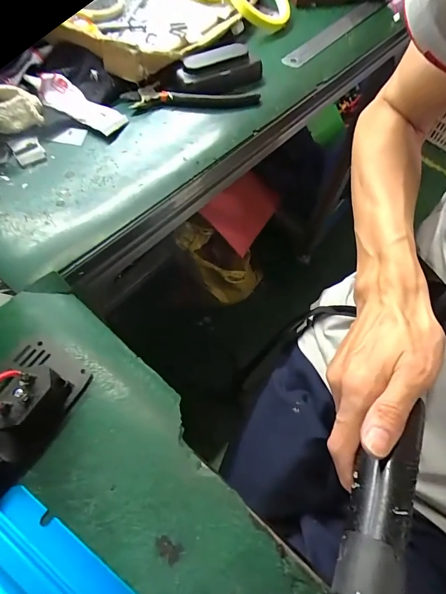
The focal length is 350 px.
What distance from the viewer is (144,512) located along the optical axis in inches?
8.39

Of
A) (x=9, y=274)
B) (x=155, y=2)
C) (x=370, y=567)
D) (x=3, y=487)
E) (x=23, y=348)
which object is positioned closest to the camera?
(x=370, y=567)

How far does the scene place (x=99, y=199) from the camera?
32.2 centimetres

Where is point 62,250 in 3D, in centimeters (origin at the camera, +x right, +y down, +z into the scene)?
(-14.0, -4.0, 30.7)

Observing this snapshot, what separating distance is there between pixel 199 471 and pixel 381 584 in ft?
0.37

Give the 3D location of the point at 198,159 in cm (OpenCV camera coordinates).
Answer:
(-2.4, -13.6, 35.1)

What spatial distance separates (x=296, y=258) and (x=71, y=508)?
3.439 feet

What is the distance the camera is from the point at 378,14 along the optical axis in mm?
512

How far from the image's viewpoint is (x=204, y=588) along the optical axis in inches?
7.80

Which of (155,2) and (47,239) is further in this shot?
(155,2)

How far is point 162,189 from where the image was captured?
348mm

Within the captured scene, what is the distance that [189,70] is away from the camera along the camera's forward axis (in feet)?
1.26

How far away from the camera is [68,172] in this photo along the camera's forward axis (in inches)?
12.85

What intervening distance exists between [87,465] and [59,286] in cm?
13.4

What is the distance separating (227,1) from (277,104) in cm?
15.6

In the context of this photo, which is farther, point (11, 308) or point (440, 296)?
point (440, 296)

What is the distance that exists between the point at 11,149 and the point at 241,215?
708 mm

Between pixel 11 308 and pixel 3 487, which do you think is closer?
pixel 3 487

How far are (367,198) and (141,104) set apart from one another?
255 mm

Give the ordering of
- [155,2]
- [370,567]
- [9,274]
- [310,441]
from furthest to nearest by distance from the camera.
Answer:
[155,2], [310,441], [9,274], [370,567]

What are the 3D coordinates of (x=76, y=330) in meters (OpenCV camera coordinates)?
(-0.108, 0.025, 0.262)

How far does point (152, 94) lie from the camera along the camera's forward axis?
0.38m

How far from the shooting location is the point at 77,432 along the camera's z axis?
230 mm
